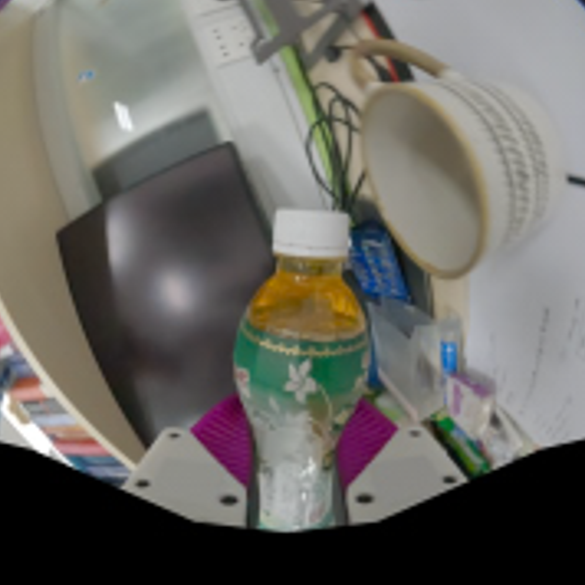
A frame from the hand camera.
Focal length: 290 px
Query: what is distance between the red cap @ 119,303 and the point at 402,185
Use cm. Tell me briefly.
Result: The camera can't see the red cap from here.
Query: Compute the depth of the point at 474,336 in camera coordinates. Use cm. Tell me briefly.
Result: Maybe 23.5 cm.
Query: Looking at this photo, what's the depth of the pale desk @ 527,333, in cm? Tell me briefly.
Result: Roughly 15.6 cm.
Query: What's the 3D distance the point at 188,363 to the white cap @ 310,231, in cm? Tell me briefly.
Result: Straight line: 33.0 cm.
